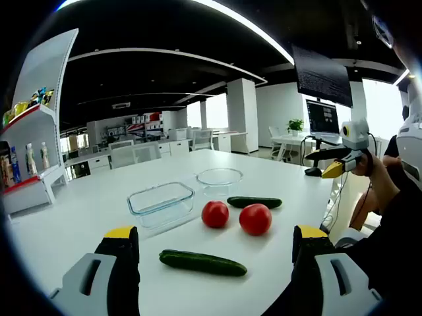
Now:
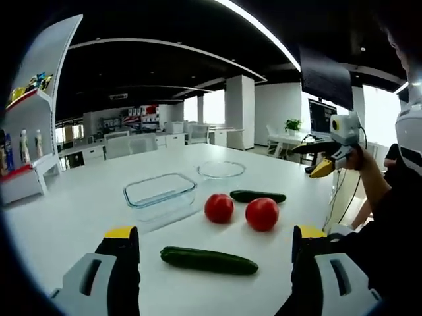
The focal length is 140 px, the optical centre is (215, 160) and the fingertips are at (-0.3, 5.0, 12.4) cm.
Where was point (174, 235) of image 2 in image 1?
[173, 240]
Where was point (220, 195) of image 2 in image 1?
[216, 202]
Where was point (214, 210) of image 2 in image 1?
[210, 217]
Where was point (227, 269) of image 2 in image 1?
[219, 271]
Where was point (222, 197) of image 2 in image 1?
[217, 204]
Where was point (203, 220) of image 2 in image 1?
[200, 225]
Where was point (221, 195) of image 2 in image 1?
[217, 202]
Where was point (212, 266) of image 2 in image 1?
[207, 269]
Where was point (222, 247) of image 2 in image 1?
[216, 250]
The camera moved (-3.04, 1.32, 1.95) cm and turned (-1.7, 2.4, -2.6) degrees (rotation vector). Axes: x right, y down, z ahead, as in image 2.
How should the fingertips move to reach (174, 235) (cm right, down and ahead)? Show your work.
Match in image 1: (173, 240)
Lens distortion: too large to triangulate
Estimated depth ≈ 26.3 cm
Right of the camera ≈ -9.0 cm
Down from the camera ≈ 16.4 cm
Offset = (right, down, depth) − fingertips = (-9.0, 16.4, 26.3) − (-0.3, 5.0, 12.4) = (-8.7, 11.4, 13.9) cm
Is that point where the fingertips would close? no
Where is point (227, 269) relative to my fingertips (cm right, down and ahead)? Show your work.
Match in image 1: (219, 271)
Lens distortion: too large to triangulate
Estimated depth ≈ 16.9 cm
Right of the camera ≈ 1.9 cm
Down from the camera ≈ 17.2 cm
Offset = (right, down, depth) − fingertips = (1.9, 17.2, 16.9) − (-0.3, 5.0, 12.4) = (2.2, 12.2, 4.5) cm
Is that point where the fingertips would close? no
